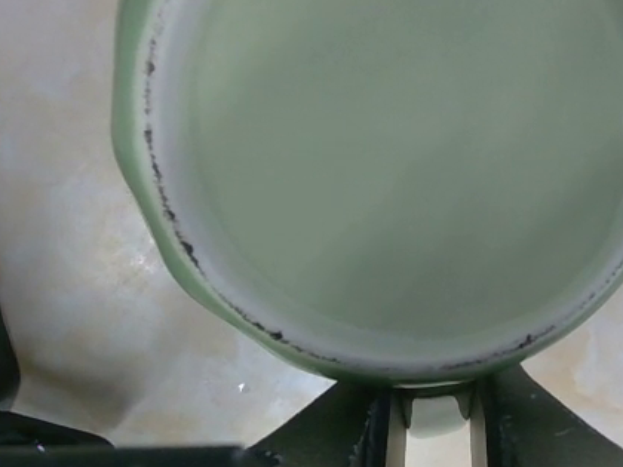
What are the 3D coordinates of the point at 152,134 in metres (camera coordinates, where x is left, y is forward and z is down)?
(0.020, 0.090, -0.013)

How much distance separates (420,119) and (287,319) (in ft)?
0.113

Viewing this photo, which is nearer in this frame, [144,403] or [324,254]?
[324,254]

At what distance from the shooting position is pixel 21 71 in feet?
0.553

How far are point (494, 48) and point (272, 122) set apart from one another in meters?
0.033

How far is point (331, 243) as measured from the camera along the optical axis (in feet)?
0.306

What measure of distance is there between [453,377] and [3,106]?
0.431 ft

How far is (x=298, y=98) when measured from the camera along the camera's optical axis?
9.0 centimetres

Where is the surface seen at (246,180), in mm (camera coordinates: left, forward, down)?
(8, 92, -7)

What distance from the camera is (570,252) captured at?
0.090 m

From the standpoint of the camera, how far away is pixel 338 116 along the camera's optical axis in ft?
0.297

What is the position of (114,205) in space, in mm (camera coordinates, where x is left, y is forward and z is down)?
(49, 178, -7)

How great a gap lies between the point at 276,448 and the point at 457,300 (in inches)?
1.31

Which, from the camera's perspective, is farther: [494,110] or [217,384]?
[217,384]

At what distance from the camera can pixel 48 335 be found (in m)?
0.189

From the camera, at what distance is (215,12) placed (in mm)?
89

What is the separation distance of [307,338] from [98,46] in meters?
0.105

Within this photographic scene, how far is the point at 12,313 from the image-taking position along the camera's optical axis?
0.188 meters

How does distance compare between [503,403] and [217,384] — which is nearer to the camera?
[503,403]

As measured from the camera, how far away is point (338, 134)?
9.1 cm
